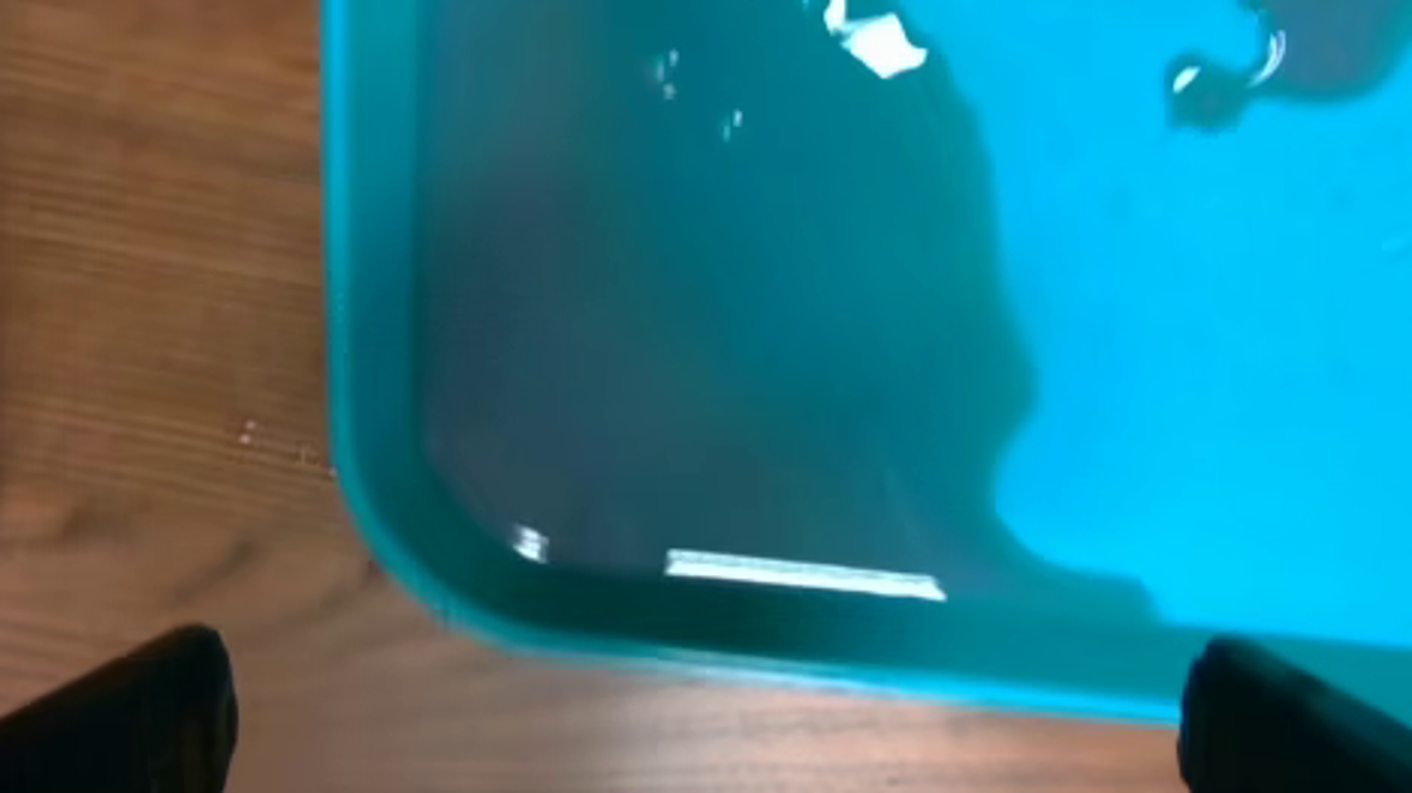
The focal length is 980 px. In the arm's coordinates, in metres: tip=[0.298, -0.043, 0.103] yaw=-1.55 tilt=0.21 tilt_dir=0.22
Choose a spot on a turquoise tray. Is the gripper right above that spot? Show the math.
Turquoise tray: pixel (997, 170)
Spot straight below the gripper: (728, 369)
Error right in the picture ≈ 0.051 m
Error up in the picture ≈ 0.041 m
Picture right, in the arm's axes = (cos(yaw), sin(yaw)) = (cos(-1.55), sin(-1.55)) = (0.021, -1.000)
Picture up, in the arm's axes = (-sin(yaw), cos(yaw)) = (1.000, 0.021)
Move = error right * picture right + error up * picture up = 0.051 * (0.021, -1.000) + 0.041 * (1.000, 0.021) = (0.042, -0.050) m
Goal = tip + move = (0.298, -0.043) + (0.042, -0.050) = (0.340, -0.093) m
Length of the move = sqrt(0.042^2 + (-0.050)^2) = 0.065 m
Lined up (within 0.02 m)? 0.065 >= 0.02, so no
